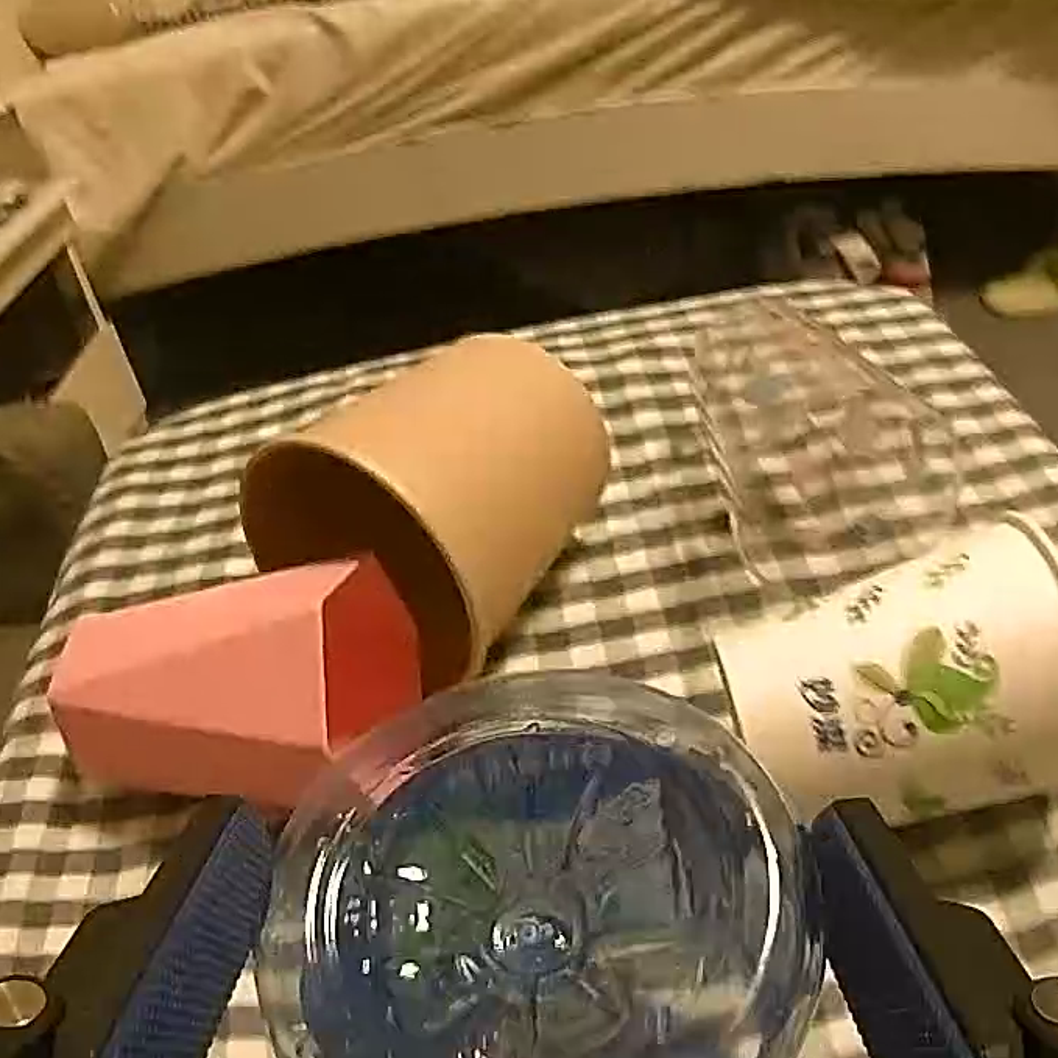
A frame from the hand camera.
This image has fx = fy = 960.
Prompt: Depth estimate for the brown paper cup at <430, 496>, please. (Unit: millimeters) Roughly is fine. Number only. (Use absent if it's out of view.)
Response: 239

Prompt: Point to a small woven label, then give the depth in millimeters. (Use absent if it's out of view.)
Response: absent

